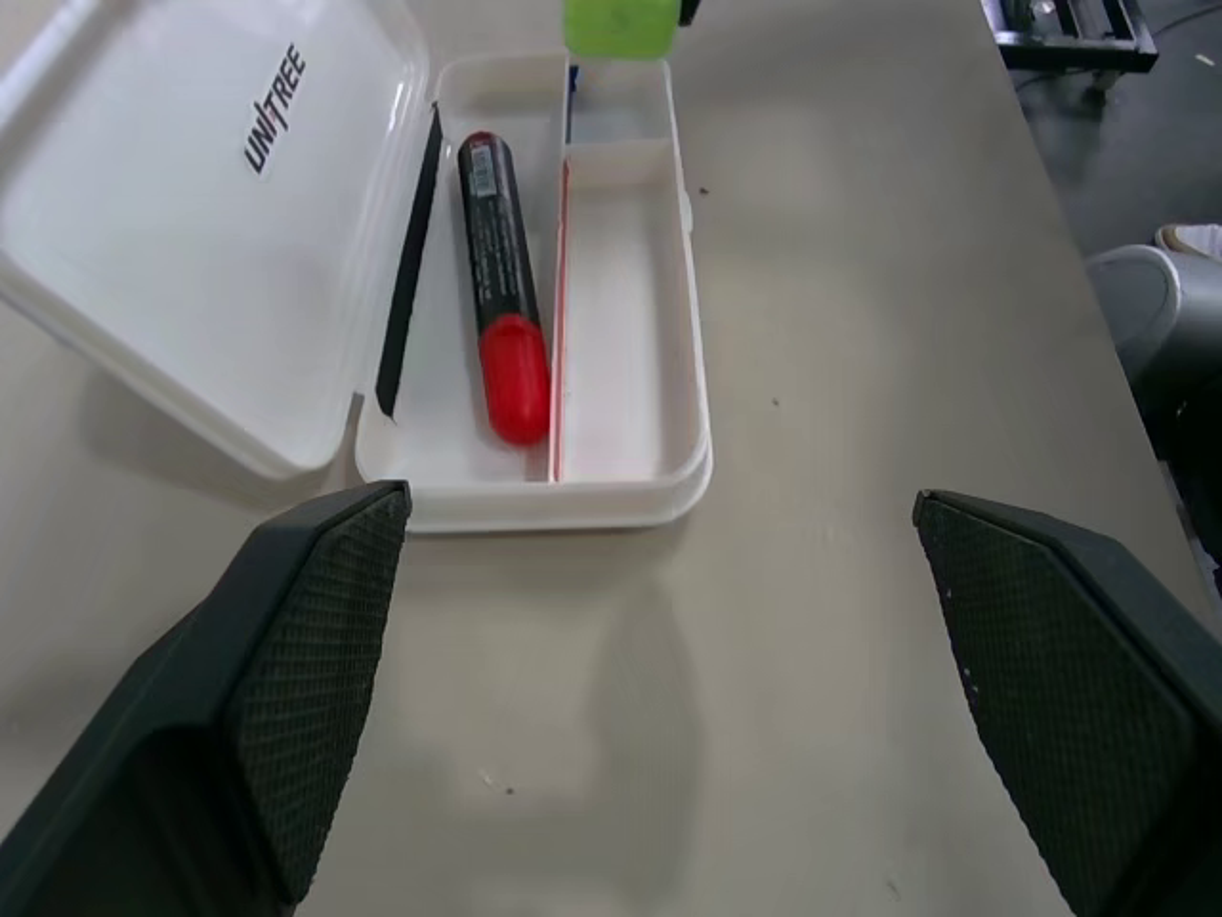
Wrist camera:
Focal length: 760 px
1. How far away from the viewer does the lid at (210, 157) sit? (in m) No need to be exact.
0.17 m or so.
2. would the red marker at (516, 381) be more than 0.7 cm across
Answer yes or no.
Yes.
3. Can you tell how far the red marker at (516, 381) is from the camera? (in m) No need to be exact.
Estimated at 0.20 m.
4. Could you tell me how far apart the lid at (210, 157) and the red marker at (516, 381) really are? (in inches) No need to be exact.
Roughly 3 in in a straight line.
